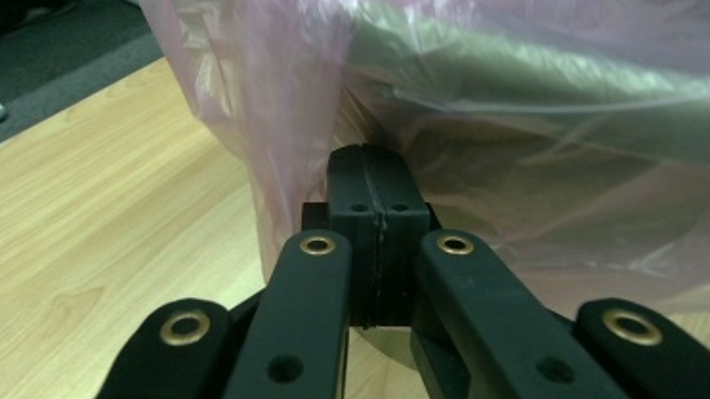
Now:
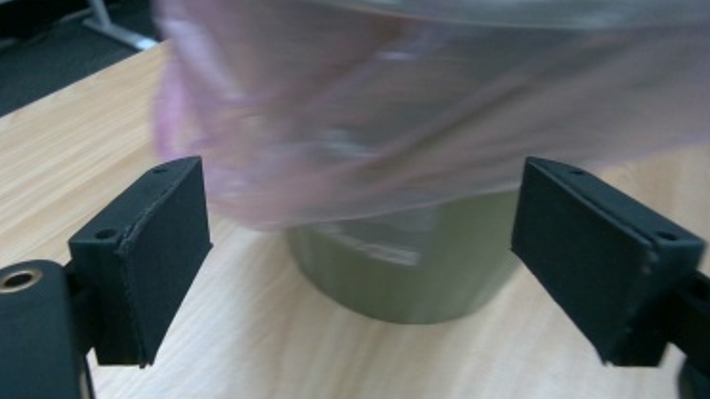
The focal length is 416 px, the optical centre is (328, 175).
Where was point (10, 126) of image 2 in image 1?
[65, 125]
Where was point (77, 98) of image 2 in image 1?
[132, 94]
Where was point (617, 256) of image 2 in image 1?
on the gripper
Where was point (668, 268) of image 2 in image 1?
on the gripper
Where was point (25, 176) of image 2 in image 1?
[85, 184]
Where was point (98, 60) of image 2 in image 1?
[128, 32]
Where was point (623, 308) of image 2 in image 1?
on the gripper
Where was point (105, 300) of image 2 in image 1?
on the gripper
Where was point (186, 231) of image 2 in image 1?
on the gripper
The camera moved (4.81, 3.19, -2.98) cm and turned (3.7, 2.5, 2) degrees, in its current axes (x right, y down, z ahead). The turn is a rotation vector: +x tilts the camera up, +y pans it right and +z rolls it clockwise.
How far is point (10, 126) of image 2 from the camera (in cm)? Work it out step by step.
Same point in image 1: (65, 125)
Lens distortion: small
With the camera's turn undone = (65, 125) rotated by (-3.7, -2.5, -2) degrees = (39, 161)
Disparity in y = 161 - 126 = 35 px
Pixels from centre = 161 - 175 = -14 px
Depth = (focal length * move down - pixels from centre * move ahead) / disparity = (416 * 3.19 - (-14) * (-2.98)) / 35 = (1327.04 - 41.72) / 35 = 1285.32 / 35 = 36.7 cm
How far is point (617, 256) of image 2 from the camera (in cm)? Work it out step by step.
Same point in image 1: it moves with the camera, so can't triangulate
Depth by eye ≈ 6.4 cm
